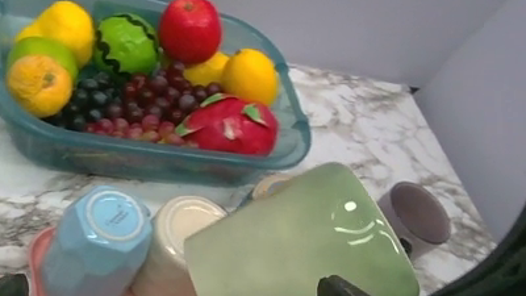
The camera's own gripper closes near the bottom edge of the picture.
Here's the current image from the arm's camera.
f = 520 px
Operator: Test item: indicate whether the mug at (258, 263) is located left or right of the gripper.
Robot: Right.
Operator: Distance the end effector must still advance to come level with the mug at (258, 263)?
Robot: 51 mm.
